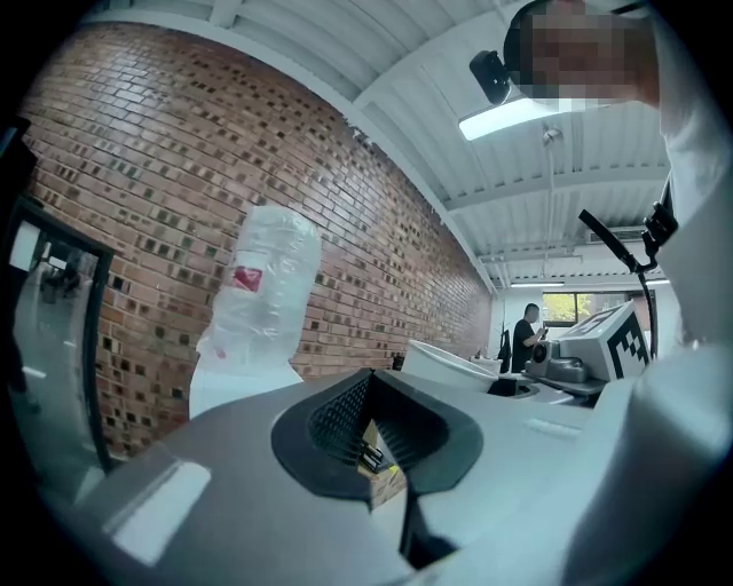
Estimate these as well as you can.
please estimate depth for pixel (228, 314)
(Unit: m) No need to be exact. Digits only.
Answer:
0.32
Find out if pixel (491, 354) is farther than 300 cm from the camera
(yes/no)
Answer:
Yes
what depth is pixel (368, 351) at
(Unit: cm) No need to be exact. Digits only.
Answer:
108
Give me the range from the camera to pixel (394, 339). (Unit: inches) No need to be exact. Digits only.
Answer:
50
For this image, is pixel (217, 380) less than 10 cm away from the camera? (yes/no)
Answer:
No
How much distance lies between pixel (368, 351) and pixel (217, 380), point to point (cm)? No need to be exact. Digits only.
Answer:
89
